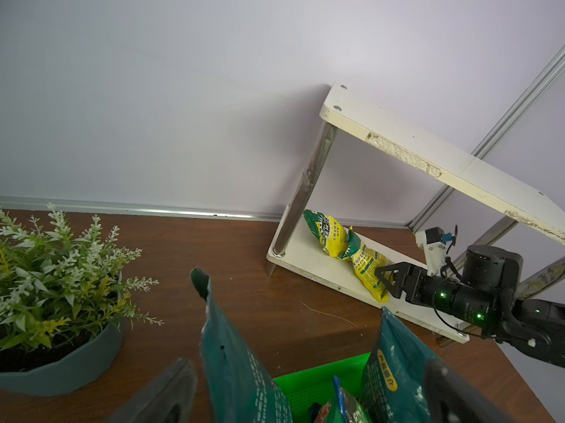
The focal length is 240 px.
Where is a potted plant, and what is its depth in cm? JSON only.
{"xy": [49, 306], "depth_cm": 22.3}
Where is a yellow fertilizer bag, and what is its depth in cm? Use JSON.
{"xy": [367, 259], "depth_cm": 53.2}
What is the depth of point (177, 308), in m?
0.412
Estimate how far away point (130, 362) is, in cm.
34.2
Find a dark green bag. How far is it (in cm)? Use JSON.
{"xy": [245, 395], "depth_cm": 15.0}
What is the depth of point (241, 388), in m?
0.144
